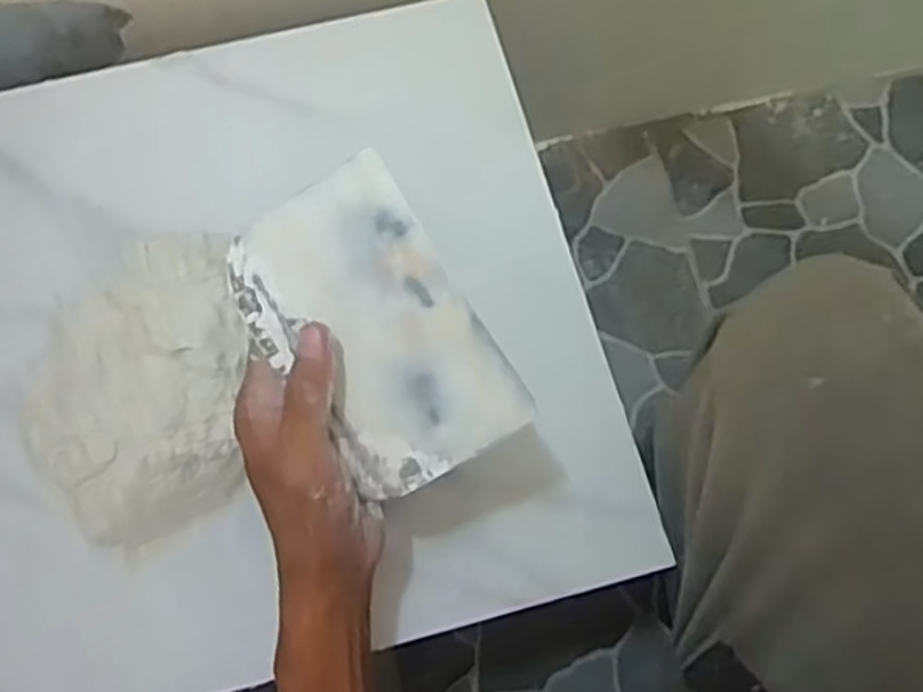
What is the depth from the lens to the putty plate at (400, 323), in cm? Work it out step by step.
Edges: (284, 201), (453, 468)
Real size across the view ≈ 14.4 cm
Size in pixels = √((453 − 284)² + (468 − 201)²) = 316 px
Focal length ≈ 870 px
Distance = focal length × real size / size in pixels = 870 × 14.4 / 316 = 39.6 cm
